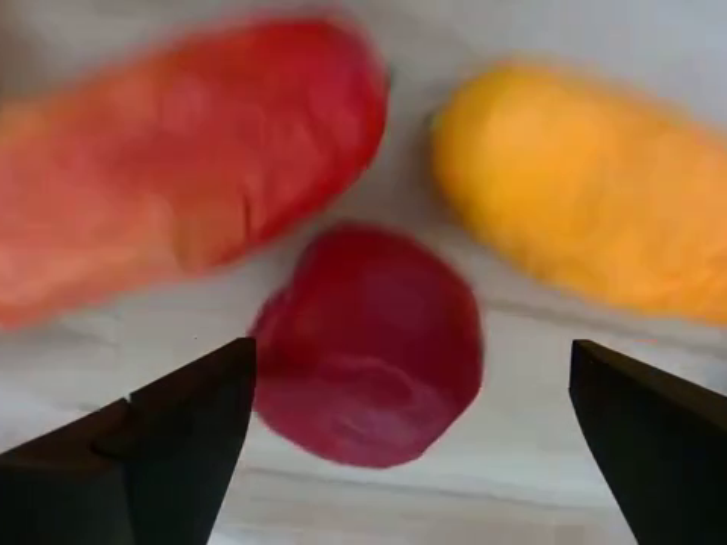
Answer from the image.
<question>Depth estimate for the round dark-red fruit at pixel <367, 347>, please.</question>
<answer>That's 11.1 centimetres.</answer>
<question>If I'm looking through this camera, how far away is the spot at pixel <417, 292>?</question>
<answer>Somewhere near 11.6 centimetres.</answer>
<question>From where this photo was taken, how far away is the spot at pixel <390, 239>?</question>
<answer>I'd say 12.6 centimetres.</answer>
<question>Depth to the spot at pixel <91, 58>, please.</question>
<answer>About 14.4 centimetres from the camera.</answer>
<question>Compared with the spot at pixel <156, 394>, is the spot at pixel <315, 341> closer to the camera?</question>
<answer>Nope</answer>
<question>Please determine how far apart the spot at pixel <91, 58> and the round dark-red fruit at pixel <367, 347> are.</question>
<answer>Somewhere around 11.8 centimetres.</answer>
<question>Where along the depth axis is the spot at pixel <346, 108>, counting from the camera?</question>
<answer>It's roughly 11.0 centimetres from the lens.</answer>
